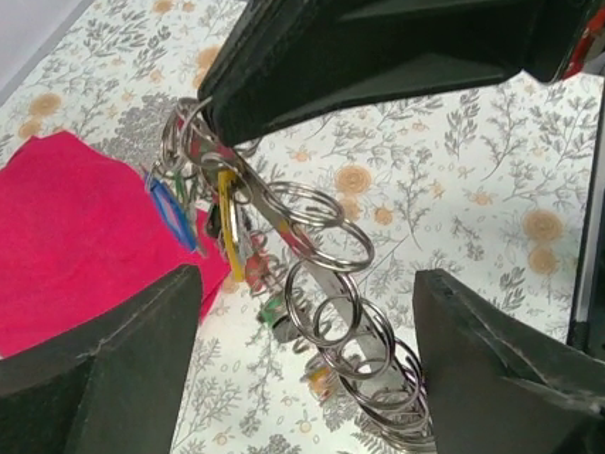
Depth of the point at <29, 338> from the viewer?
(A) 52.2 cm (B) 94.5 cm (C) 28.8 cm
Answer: A
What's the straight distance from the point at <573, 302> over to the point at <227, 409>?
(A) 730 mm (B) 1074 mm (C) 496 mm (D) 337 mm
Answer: D
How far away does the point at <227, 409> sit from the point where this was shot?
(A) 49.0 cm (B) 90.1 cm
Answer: A
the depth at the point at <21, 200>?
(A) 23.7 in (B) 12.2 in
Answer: A
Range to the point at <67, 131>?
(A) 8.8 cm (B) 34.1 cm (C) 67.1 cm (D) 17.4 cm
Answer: C
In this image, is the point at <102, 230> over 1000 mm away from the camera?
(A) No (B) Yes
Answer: A
